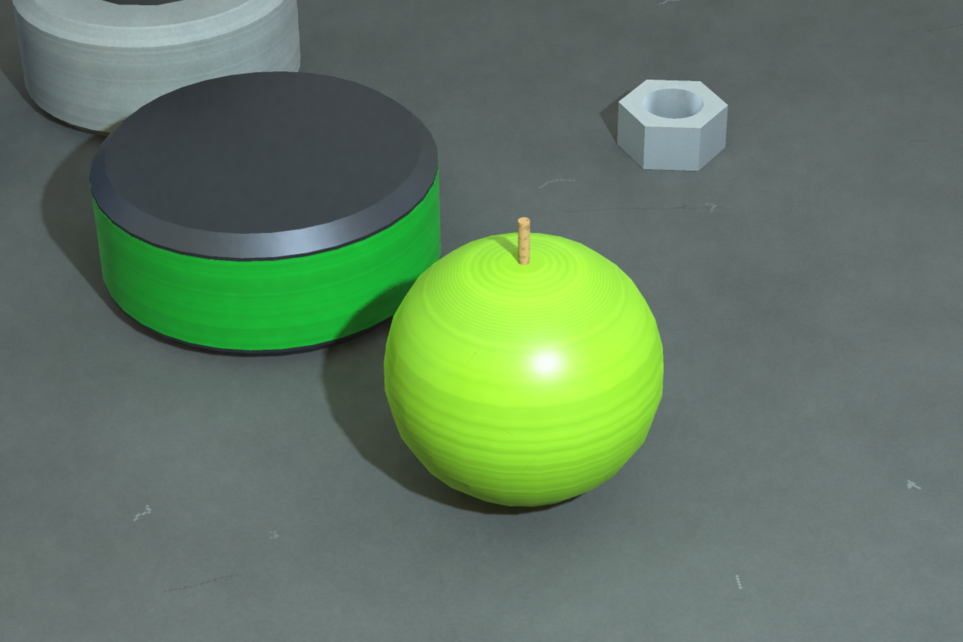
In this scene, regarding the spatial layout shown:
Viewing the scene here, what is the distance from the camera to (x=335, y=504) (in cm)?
46.1

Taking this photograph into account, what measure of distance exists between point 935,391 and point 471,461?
12.3cm

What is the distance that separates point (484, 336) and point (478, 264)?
19 mm

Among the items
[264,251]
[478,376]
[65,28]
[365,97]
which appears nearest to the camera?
[478,376]

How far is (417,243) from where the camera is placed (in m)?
0.510

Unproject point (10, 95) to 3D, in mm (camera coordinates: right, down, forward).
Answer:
(-136, -65, 611)

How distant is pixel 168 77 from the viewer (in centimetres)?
57.4

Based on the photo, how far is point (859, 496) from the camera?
46.2 cm

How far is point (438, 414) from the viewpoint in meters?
0.433

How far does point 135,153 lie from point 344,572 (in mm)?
130

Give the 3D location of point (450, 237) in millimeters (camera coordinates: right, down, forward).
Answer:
(-8, -21, 547)

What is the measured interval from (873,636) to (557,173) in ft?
0.618

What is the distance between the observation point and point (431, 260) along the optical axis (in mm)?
521

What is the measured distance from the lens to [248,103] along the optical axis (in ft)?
1.754

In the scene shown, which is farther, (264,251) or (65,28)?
(65,28)

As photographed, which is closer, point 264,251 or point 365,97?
point 264,251

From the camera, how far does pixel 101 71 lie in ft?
1.883
